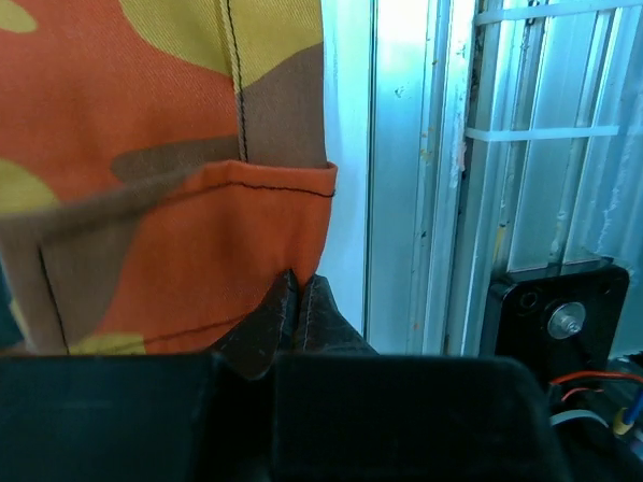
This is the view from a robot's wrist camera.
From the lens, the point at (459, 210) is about 18.5 centimetres away.
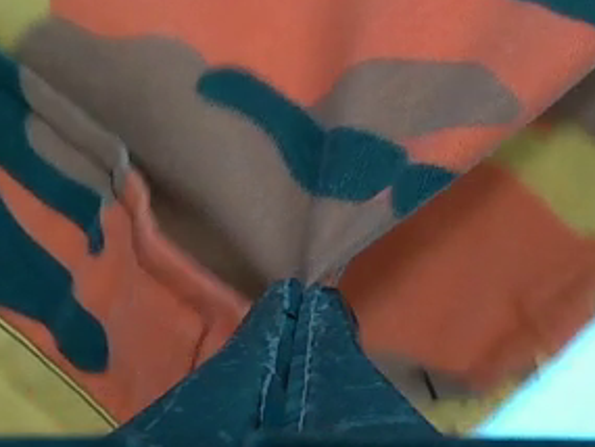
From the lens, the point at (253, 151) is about 24.4 centimetres away.
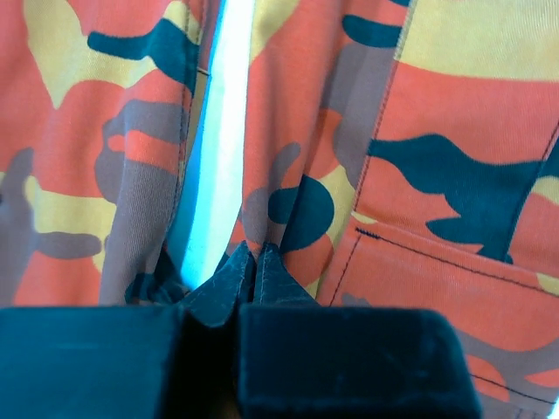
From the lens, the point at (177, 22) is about 13.9 centimetres away.
